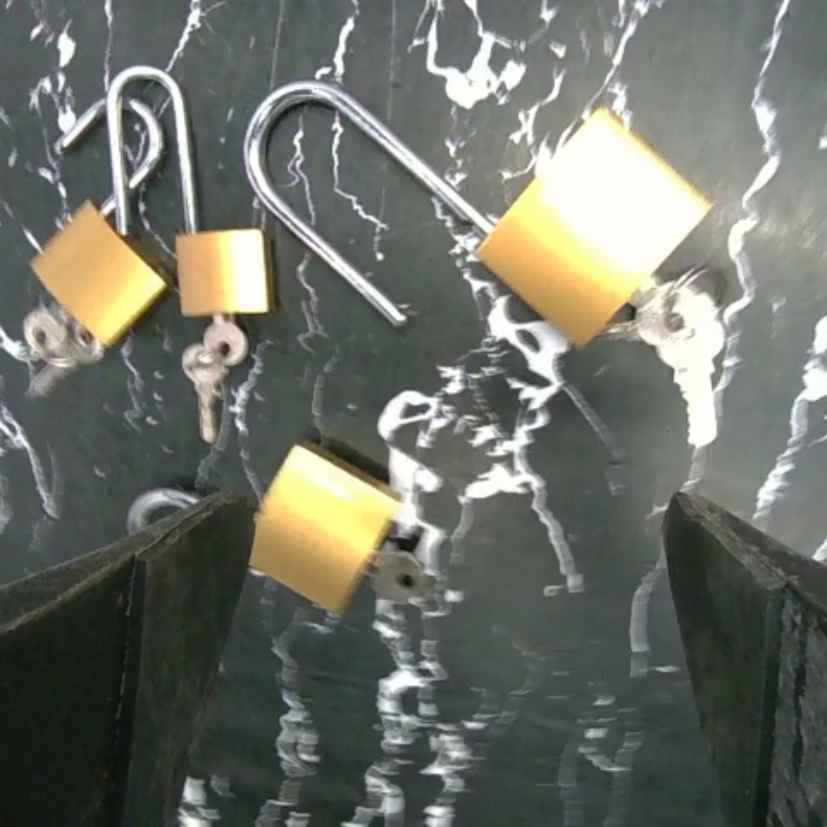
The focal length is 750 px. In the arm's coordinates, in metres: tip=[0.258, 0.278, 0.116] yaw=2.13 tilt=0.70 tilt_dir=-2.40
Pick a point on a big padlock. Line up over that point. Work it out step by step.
Big padlock: pixel (593, 224)
Where the gripper would land: (511, 416)
Error right in the picture: about 0.027 m
Error up in the picture: about 0.061 m
Picture right, in the arm's axes = (cos(yaw), sin(yaw)) = (cos(2.13), sin(2.13)) = (-0.531, 0.848)
Picture up, in the arm's axes = (-sin(yaw), cos(yaw)) = (-0.848, -0.531)
Move = error right * picture right + error up * picture up = 0.027 * (-0.531, 0.848) + 0.061 * (-0.848, -0.531) = (-0.066, -0.009) m
Goal = tip + move = (0.258, 0.278) + (-0.066, -0.009) = (0.192, 0.269) m
Distance to move = sqrt((-0.066)^2 + (-0.009)^2) = 0.067 m
Lined up to begin with (within 0.02 m)? 0.067 >= 0.02, so no
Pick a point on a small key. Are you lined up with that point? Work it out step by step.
Small key: pixel (212, 366)
Where the gripper would land: (511, 416)
Error right in the picture: about -0.102 m
Error up in the picture: about 0.016 m
Picture right, in the arm's axes = (cos(yaw), sin(yaw)) = (cos(2.13), sin(2.13)) = (-0.531, 0.848)
Picture up, in the arm's axes = (-sin(yaw), cos(yaw)) = (-0.848, -0.531)
Move = error right * picture right + error up * picture up = -0.102 * (-0.531, 0.848) + 0.016 * (-0.848, -0.531) = (0.041, -0.095) m
Goal = tip + move = (0.258, 0.278) + (0.041, -0.095) = (0.299, 0.183) m
Distance to move = sqrt(0.041^2 + (-0.095)^2) = 0.103 m
Lined up (within 0.02 m)? 0.103 >= 0.02, so no
